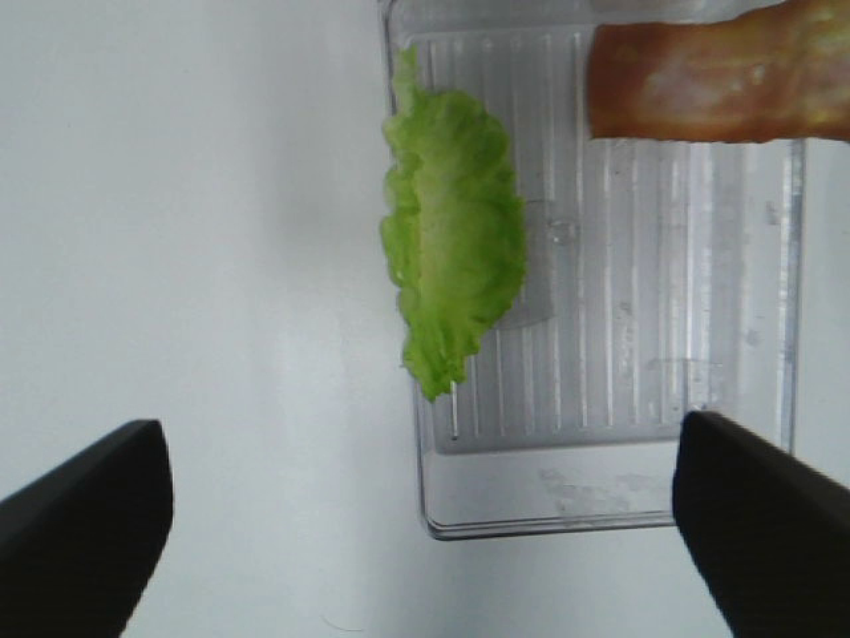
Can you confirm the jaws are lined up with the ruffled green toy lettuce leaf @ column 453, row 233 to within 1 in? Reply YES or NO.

YES.

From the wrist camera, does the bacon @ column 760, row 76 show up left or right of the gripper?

Right.

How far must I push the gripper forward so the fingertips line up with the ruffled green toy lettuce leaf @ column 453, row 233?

About 6 in.

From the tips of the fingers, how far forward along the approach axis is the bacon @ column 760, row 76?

About 5 in.

